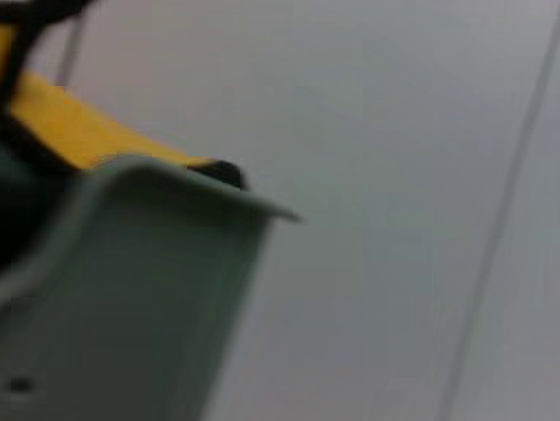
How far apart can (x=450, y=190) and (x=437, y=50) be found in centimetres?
11.8

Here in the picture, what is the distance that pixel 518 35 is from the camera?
21.74 inches

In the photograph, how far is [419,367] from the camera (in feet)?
1.936

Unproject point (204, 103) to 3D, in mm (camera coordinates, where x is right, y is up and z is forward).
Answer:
(-48, 68, 426)

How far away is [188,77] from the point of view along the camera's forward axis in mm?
417

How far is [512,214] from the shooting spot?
1.973 feet

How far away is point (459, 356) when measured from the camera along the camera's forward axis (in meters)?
0.608

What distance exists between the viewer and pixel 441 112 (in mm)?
537

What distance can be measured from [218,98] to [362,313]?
8.80 inches

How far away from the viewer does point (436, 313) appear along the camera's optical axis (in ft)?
1.917

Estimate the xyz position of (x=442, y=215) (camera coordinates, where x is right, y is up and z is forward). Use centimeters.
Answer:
(13.7, -0.4, 56.3)

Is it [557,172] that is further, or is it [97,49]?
[557,172]

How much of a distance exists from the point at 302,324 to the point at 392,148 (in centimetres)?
15.5

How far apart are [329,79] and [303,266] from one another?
0.141 metres

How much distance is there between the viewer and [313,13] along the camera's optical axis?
0.449 metres

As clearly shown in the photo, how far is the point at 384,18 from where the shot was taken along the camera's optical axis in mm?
479

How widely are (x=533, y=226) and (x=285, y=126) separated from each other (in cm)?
28.6

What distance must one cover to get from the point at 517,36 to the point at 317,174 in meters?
0.211

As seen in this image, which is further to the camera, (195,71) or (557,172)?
(557,172)

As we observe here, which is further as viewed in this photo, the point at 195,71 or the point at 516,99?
the point at 516,99

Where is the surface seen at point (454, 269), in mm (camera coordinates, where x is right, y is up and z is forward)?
(151, -51, 581)
